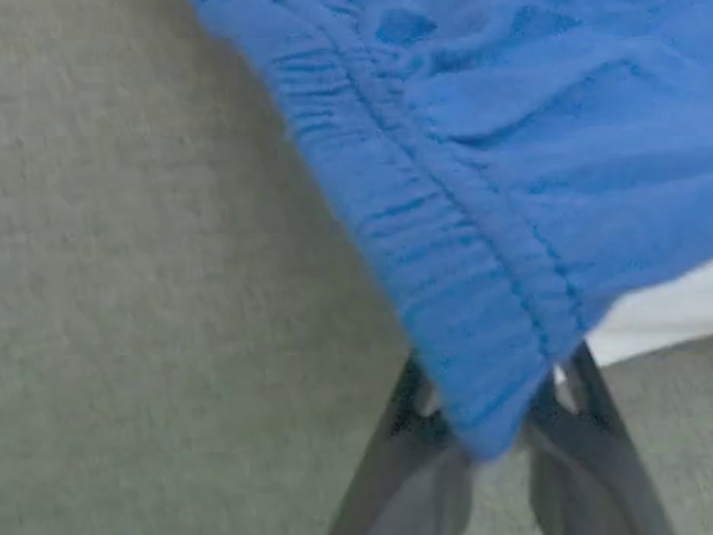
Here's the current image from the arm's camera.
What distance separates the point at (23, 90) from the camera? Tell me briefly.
I'd estimate 0.165 m.
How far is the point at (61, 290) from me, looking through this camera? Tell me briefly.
I'd estimate 0.151 m.
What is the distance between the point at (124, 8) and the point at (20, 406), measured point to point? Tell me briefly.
About 0.091 m.
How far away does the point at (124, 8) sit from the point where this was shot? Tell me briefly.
The point at (124, 8) sits about 0.177 m away.
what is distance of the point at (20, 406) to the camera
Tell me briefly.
About 0.143 m from the camera.
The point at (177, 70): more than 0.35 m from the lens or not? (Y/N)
N
